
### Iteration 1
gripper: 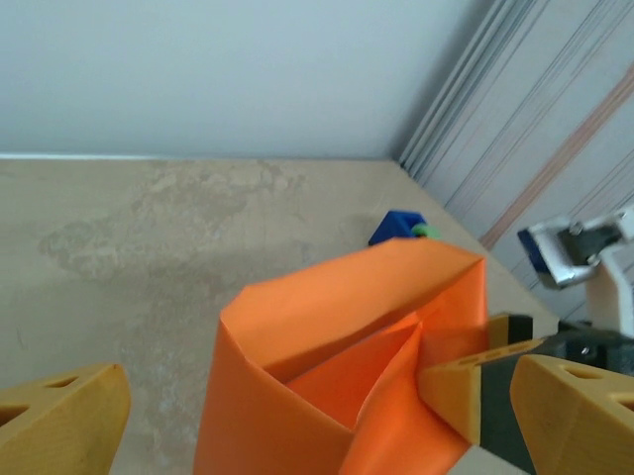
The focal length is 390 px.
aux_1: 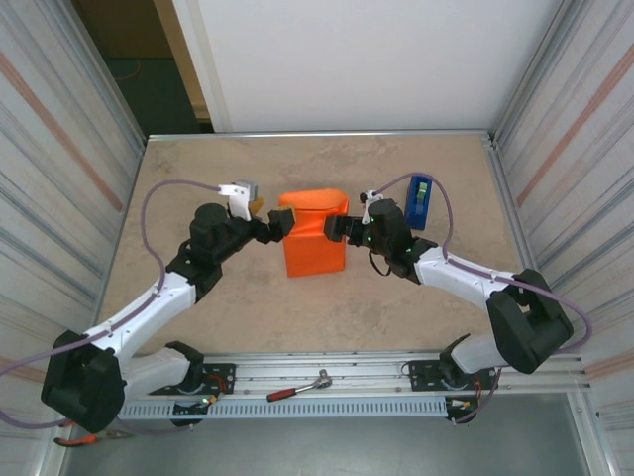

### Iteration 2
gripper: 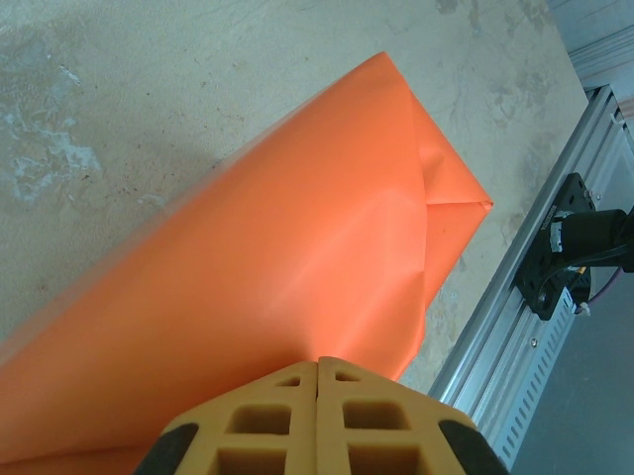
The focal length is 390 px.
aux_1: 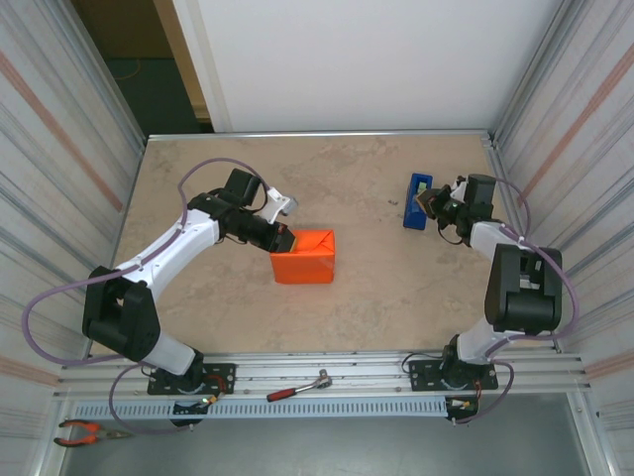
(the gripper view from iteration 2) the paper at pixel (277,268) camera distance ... 8.8 centimeters.
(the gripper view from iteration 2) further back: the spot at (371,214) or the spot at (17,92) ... The spot at (17,92).
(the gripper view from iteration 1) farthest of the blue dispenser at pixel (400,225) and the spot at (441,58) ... The spot at (441,58).
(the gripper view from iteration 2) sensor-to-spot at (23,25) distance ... 19.4 centimeters.
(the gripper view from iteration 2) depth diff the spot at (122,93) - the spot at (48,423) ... 14.6 centimeters.
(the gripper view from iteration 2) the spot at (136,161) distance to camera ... 21.8 centimeters.
